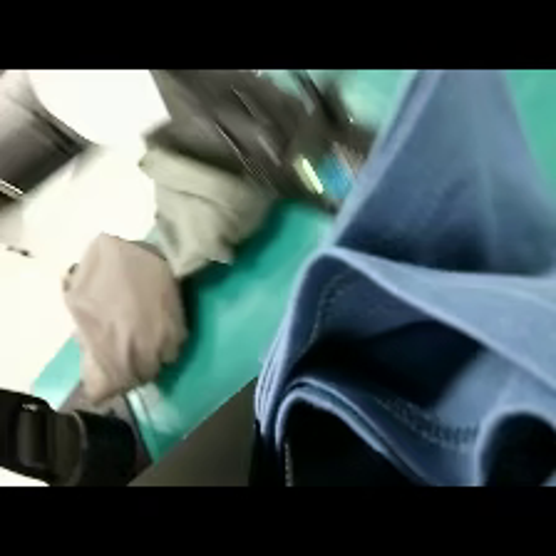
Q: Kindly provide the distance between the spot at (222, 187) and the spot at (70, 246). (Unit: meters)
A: 0.461
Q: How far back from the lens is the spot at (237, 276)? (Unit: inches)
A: 24.0
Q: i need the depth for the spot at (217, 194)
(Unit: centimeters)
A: 55.1
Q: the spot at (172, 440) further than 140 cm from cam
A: no
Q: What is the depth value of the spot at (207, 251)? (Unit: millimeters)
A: 586
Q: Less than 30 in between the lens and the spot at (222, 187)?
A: yes
